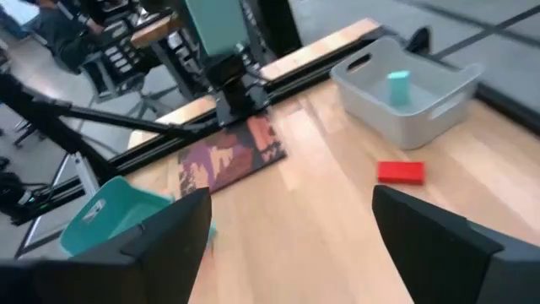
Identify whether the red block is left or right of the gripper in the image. Right, no doubt.
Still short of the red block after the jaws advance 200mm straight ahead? Yes
